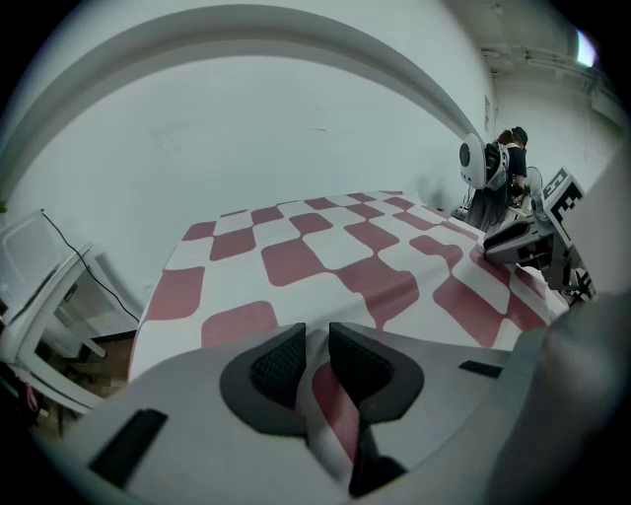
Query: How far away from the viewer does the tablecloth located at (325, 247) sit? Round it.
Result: The tablecloth located at (325, 247) sits about 20 centimeters away.
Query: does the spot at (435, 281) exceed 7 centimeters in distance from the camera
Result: Yes
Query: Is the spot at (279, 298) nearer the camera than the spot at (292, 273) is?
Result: Yes
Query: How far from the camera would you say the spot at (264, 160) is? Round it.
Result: Looks like 56 centimeters.
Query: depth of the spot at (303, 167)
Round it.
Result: I'd say 64 centimeters.
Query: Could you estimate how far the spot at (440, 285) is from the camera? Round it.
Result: I'd say 13 centimeters.
